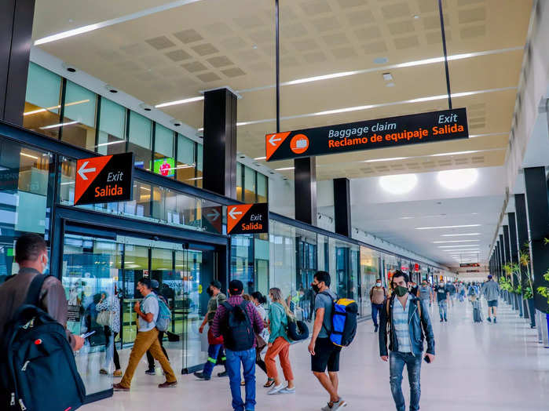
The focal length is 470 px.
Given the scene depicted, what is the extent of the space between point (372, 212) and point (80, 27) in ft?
47.5

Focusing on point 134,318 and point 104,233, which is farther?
point 134,318

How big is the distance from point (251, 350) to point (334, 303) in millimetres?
1067

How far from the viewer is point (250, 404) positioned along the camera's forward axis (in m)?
5.17

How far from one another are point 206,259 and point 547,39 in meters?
6.55

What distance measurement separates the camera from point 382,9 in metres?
6.98

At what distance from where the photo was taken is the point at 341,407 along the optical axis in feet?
18.0

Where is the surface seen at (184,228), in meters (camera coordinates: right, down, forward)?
(-1.56, 0.40, 8.06)

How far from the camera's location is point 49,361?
6.80ft

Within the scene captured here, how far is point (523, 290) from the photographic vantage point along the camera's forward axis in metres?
13.8

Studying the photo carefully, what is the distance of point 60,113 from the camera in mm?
9362

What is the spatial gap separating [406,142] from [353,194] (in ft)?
39.1

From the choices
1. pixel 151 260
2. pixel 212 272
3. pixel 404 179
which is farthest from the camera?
pixel 404 179

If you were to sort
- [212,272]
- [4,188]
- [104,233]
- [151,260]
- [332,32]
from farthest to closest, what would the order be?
[151,260]
[212,272]
[332,32]
[104,233]
[4,188]

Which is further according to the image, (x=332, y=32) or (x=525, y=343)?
(x=525, y=343)

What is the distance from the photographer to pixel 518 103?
1038cm

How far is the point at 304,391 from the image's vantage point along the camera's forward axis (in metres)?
6.40

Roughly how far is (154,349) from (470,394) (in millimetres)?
4334

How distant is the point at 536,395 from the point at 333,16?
235 inches

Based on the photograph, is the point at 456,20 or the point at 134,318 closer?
the point at 456,20

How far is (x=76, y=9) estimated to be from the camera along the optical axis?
690cm

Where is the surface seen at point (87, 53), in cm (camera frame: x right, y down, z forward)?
(-330, -268, 823)

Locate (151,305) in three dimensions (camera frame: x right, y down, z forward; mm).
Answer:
(-1771, 1448, 6749)
